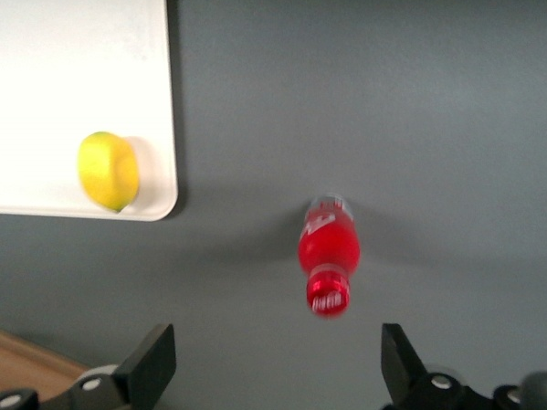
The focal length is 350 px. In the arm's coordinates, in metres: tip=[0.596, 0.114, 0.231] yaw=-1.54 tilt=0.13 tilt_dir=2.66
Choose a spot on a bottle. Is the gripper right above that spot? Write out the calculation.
Bottle: pixel (330, 241)
Where the gripper would land: (301, 207)
Gap right in the image ≈ 0.027 m
Gap up in the image ≈ 0.004 m
Image right, in the arm's axes = (cos(yaw), sin(yaw)) = (cos(-1.54), sin(-1.54)) = (0.031, -1.000)
Image up, in the arm's axes = (-sin(yaw), cos(yaw)) = (1.000, 0.031)
Move = gap right * image right + gap up * image up = 0.027 * (0.031, -1.000) + 0.004 * (1.000, 0.031) = (0.005, -0.027) m
Goal = tip + move = (0.596, 0.114) + (0.005, -0.027) = (0.601, 0.087) m
Distance to move = sqrt(0.005^2 + (-0.027)^2) = 0.027 m
Lined up (within 0.02 m)? 0.027 >= 0.02, so no
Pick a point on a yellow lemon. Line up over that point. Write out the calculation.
Yellow lemon: pixel (106, 158)
Where the gripper would land: (301, 207)
Gap right in the image ≈ -0.181 m
Gap up in the image ≈ 0.062 m
Image right, in the arm's axes = (cos(yaw), sin(yaw)) = (cos(-1.54), sin(-1.54)) = (0.031, -1.000)
Image up, in the arm's axes = (-sin(yaw), cos(yaw)) = (1.000, 0.031)
Move = gap right * image right + gap up * image up = -0.181 * (0.031, -1.000) + 0.062 * (1.000, 0.031) = (0.056, 0.183) m
Goal = tip + move = (0.596, 0.114) + (0.056, 0.183) = (0.652, 0.297) m
Distance to move = sqrt(0.056^2 + 0.183^2) = 0.191 m
Lined up already (within 0.02 m)? 0.191 >= 0.02, so no
